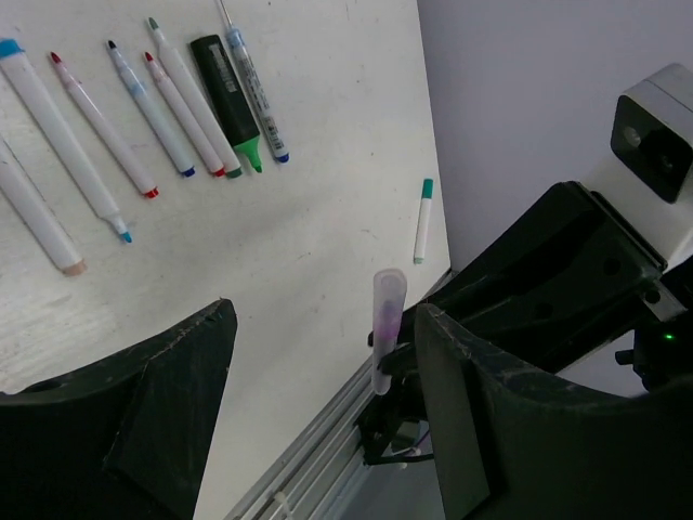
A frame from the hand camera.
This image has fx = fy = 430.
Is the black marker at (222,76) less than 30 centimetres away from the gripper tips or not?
Yes

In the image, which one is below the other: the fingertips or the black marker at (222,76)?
The fingertips

